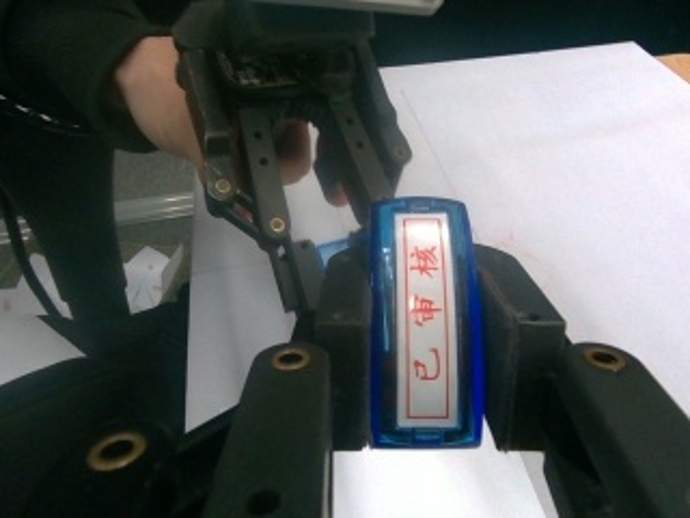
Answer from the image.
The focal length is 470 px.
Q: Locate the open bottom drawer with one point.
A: I can't find the open bottom drawer in this picture.
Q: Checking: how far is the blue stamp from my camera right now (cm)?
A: The blue stamp appears at a camera distance of 7.7 cm.
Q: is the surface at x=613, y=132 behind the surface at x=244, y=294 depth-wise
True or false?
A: True.
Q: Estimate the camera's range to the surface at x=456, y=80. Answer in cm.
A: Measured from the camera, the surface at x=456, y=80 is 47.3 cm away.
